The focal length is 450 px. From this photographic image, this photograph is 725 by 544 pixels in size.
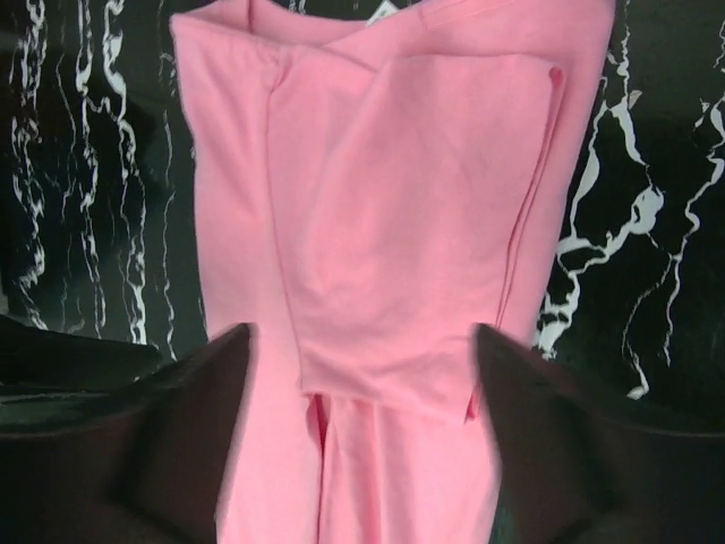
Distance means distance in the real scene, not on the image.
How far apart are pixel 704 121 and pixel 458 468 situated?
204mm

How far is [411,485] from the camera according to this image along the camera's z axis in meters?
0.260

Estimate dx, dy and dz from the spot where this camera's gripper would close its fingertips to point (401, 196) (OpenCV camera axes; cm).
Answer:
(2.0, -6.2, 9.0)

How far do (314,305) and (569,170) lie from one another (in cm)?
15.8

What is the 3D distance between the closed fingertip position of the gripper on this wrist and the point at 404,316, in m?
0.100

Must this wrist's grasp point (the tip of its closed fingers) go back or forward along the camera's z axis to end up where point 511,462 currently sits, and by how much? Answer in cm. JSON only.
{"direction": "back", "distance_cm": 3.8}

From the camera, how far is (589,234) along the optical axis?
0.207 metres

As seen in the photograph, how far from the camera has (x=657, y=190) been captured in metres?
0.192

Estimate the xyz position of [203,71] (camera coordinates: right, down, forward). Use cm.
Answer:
(-10.2, -12.7, 27.3)

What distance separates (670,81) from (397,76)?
12.2 centimetres

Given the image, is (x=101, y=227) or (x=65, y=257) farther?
(x=65, y=257)

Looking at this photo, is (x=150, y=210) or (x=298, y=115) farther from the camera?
(x=150, y=210)

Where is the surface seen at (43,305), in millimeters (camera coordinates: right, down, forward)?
(-324, 29, 439)

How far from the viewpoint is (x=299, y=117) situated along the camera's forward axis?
0.264 metres

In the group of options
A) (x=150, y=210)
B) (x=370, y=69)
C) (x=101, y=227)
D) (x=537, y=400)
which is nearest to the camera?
(x=537, y=400)

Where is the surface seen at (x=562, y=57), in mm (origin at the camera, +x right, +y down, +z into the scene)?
(88, -99, 197)

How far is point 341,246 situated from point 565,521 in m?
0.196

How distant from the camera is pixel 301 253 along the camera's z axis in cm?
27.4

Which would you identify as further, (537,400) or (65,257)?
(65,257)

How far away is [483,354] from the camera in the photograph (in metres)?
0.138

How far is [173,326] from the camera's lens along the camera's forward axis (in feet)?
1.156

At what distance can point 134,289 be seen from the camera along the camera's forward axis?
369 millimetres

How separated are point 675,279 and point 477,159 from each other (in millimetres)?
104

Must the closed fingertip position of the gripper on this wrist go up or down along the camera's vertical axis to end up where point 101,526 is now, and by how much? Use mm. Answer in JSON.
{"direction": "down", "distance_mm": 19}

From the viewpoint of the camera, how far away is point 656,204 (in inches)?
7.61

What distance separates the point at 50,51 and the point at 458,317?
0.415 m

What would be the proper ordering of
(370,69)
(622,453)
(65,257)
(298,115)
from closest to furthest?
1. (622,453)
2. (370,69)
3. (298,115)
4. (65,257)
